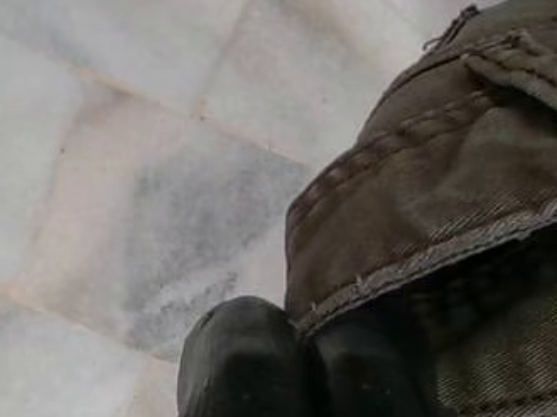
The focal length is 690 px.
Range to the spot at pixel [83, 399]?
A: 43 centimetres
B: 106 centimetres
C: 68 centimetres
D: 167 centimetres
C: 68 centimetres

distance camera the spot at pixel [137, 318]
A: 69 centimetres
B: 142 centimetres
A: 69 centimetres

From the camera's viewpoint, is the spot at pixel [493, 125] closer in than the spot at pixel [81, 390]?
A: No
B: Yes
B: Yes

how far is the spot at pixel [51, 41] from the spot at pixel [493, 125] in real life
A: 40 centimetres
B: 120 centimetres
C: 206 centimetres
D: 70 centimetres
D: 70 centimetres

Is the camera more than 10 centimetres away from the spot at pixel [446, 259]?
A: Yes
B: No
B: No

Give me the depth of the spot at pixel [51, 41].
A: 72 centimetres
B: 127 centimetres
A: 72 centimetres

